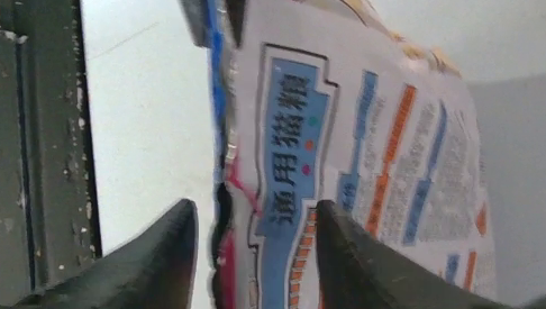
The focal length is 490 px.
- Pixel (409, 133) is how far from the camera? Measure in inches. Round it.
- 8 inches
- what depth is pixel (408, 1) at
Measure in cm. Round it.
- 40 centimeters
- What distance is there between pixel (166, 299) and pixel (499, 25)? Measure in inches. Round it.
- 16 inches
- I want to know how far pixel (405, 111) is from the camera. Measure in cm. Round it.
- 21 centimeters
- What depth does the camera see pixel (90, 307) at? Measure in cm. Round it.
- 7 centimeters
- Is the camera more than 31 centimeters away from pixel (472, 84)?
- yes
